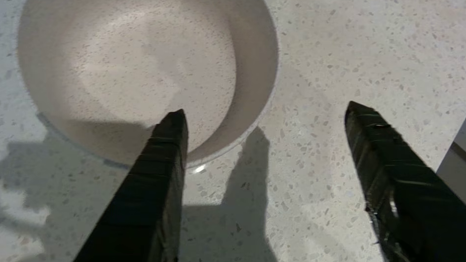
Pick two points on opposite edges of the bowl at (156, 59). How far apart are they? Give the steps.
Real size: about 11.6 cm
Endpoints: (18, 59), (277, 59)
Size in pixels = 277 - 18 = 259 px
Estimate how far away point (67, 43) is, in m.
0.17
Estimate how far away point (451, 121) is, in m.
0.24
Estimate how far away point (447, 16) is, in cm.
26.9
